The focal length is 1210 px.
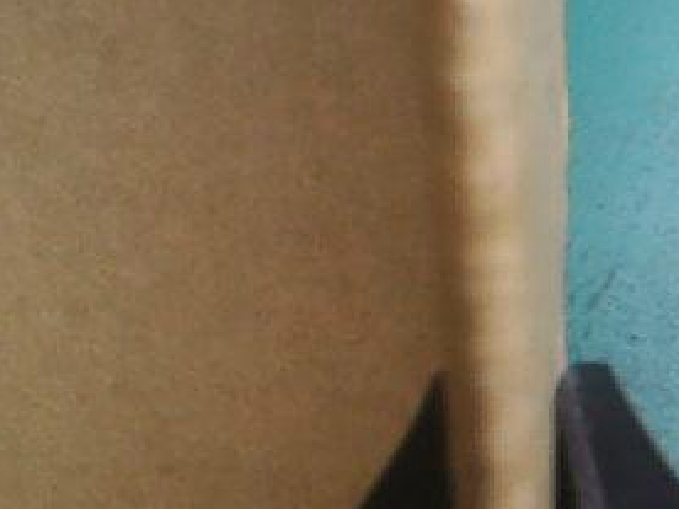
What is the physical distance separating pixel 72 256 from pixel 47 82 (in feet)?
0.082

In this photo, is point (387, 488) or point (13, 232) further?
point (13, 232)

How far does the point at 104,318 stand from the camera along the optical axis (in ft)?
0.592

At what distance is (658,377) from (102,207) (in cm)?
24.8

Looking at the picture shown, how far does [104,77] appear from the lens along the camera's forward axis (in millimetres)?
167

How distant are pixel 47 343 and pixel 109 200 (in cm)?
2.4

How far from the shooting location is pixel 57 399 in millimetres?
187

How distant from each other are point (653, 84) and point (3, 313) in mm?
283

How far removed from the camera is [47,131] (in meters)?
0.171

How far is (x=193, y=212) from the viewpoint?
0.172 meters

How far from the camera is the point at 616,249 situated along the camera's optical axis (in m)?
0.395

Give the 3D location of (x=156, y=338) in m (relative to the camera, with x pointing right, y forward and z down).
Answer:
(-0.026, 0.180, 0.012)

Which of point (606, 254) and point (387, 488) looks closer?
point (387, 488)

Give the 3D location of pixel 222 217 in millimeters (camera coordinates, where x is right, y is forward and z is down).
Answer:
(-16, 171, -5)

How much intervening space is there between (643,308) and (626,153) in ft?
0.179

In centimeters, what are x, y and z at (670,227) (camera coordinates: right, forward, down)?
(10.9, 39.3, -0.8)

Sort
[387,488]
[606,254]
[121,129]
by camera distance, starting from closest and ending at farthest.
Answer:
[387,488], [121,129], [606,254]

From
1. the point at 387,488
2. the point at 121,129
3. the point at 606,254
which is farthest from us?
the point at 606,254

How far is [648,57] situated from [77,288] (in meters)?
0.284

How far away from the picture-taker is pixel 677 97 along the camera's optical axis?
0.406 m

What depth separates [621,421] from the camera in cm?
10.5

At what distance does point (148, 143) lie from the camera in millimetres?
169
